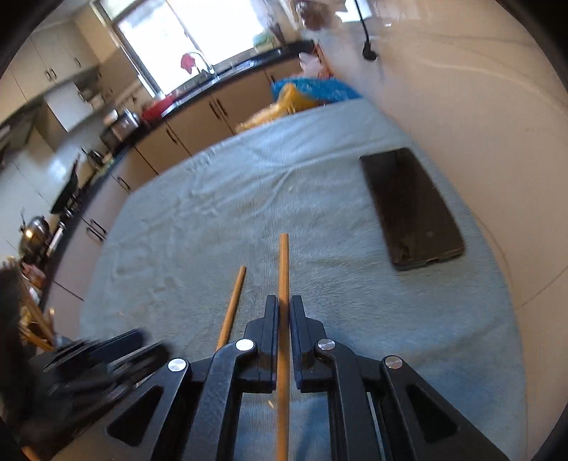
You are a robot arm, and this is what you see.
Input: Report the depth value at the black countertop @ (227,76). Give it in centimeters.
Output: Roughly 104.1 cm.
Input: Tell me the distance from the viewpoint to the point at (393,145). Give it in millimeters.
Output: Estimated at 261 mm.
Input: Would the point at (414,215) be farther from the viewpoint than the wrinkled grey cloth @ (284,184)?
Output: no
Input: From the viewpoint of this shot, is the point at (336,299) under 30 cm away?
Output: yes
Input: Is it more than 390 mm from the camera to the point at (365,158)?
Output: no
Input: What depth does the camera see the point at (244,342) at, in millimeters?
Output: Estimated at 78 mm.
